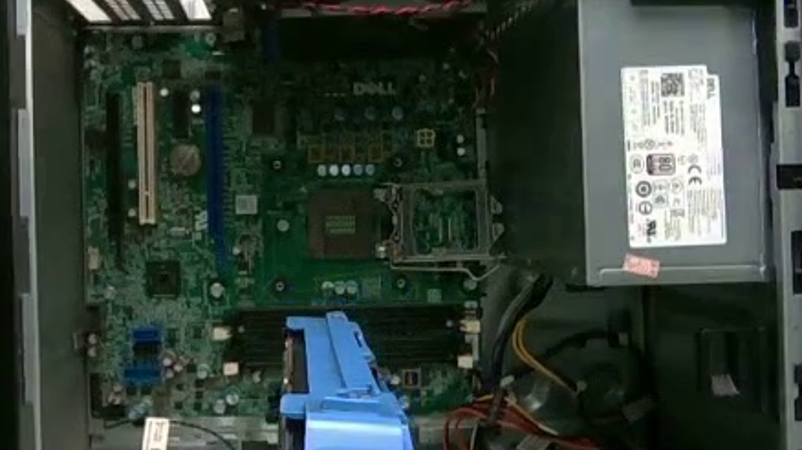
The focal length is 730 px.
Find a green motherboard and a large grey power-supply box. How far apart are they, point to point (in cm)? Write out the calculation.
Green motherboard: at (279, 172), depth ≈ 44.8 cm
Large grey power-supply box: at (632, 123), depth ≈ 30.9 cm
Gap across the image ≈ 15.6 cm
Depth gap = 44.8 − 30.9 = 13.9 cm
Total distance = √(gap across the image² + depth gap²) = √(15.6² + 13.9²) = 20.9 cm
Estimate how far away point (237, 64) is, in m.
0.449
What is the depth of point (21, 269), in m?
0.296
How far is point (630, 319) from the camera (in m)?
0.458
